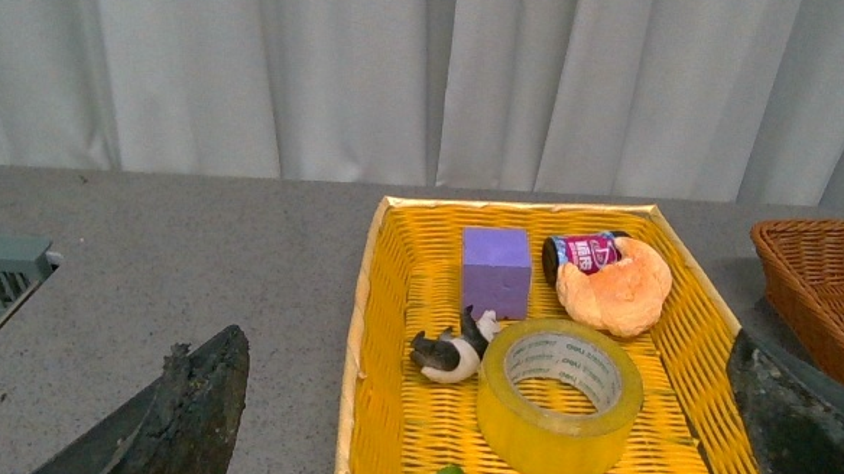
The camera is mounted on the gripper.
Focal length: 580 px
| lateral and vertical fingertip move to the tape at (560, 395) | 0.091 meters right, then 0.260 meters down. |
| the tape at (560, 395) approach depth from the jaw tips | 0.248 meters. |
